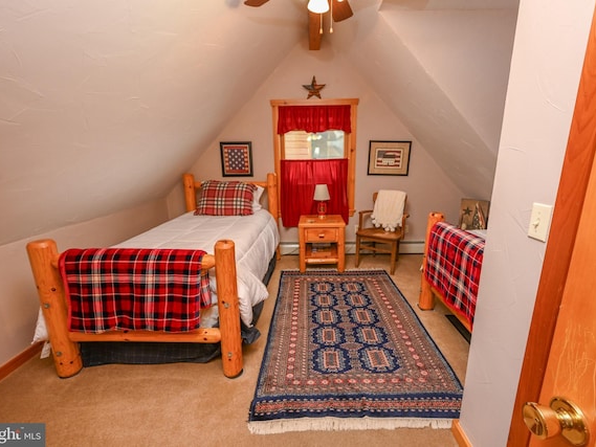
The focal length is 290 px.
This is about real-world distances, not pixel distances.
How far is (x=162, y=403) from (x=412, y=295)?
2.10m

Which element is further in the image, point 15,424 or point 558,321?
point 15,424

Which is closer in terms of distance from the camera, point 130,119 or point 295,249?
point 130,119

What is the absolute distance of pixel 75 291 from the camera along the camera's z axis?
1.60 m

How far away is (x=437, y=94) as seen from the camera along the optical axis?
2208 mm

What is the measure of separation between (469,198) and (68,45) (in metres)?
3.68

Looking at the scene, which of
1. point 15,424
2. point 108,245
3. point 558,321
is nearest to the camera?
point 558,321

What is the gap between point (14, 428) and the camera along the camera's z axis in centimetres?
141

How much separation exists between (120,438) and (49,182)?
1383mm

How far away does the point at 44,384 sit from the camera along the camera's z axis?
170cm

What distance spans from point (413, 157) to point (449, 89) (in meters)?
1.36

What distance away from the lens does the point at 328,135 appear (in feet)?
11.4

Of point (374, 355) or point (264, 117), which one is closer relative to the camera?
point (374, 355)

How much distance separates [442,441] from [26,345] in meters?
2.51

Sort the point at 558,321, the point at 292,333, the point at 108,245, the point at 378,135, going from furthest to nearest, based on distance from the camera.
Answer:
the point at 378,135 > the point at 108,245 > the point at 292,333 > the point at 558,321

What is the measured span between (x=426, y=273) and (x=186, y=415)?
6.15 ft

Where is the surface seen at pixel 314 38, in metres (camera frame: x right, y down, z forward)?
(0.17, -1.80, 2.78)

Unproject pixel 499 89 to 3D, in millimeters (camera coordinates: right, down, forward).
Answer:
(1451, -967, 2021)

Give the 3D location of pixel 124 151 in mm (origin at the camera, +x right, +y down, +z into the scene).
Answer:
(-1168, -487, 1980)

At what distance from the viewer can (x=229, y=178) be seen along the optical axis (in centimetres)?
358

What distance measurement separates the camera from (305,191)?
3.56 meters

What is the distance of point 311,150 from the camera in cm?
351

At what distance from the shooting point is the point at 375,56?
255 centimetres
